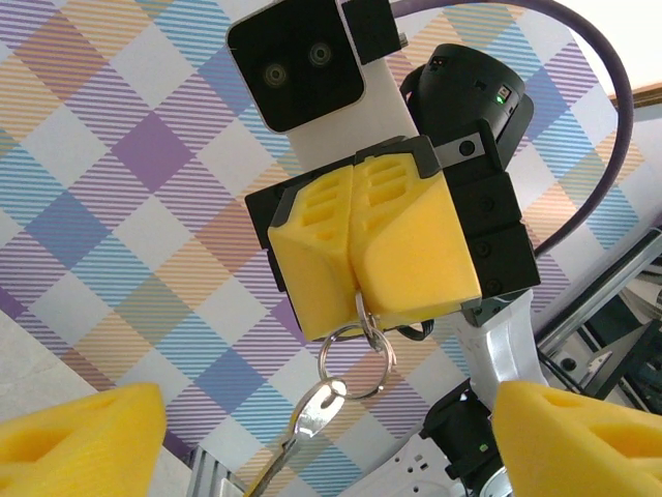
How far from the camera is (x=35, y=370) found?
529 millimetres

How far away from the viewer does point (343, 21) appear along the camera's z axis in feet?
0.45

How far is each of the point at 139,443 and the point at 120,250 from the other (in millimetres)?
617

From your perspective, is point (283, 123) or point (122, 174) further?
point (122, 174)

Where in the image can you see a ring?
(353,359)

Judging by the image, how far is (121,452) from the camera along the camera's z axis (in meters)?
0.08

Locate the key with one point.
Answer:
(307, 413)

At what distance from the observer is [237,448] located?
28.05 inches

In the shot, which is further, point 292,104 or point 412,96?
point 412,96

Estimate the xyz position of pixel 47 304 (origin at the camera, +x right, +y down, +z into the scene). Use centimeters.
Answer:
(-43.3, 8.6, 62.6)

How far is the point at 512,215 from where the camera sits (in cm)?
14.7

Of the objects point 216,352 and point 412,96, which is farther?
point 216,352

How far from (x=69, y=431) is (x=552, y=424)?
0.08 meters

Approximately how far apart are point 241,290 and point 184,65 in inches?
13.97

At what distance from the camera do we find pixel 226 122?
2.044ft

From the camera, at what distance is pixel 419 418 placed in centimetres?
75.9

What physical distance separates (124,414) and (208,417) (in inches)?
27.13

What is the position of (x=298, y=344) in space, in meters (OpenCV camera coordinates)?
(-0.046, 0.162, 0.698)

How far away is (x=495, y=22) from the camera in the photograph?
64.8 cm
